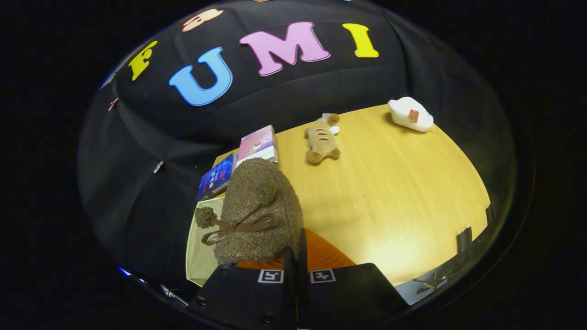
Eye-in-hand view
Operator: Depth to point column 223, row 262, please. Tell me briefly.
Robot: Point column 223, row 262 is at a depth of 8.5 centimeters.
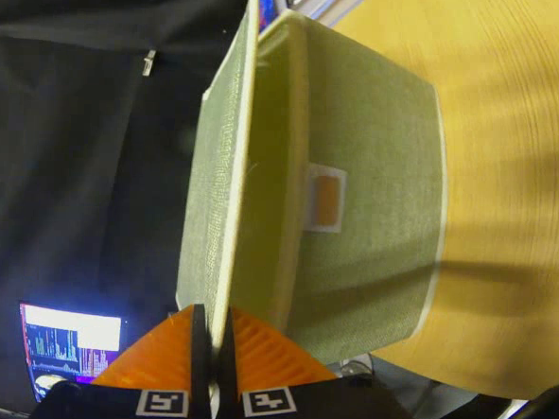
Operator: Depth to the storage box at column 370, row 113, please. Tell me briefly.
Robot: The storage box at column 370, row 113 is at a depth of 18.9 centimeters.
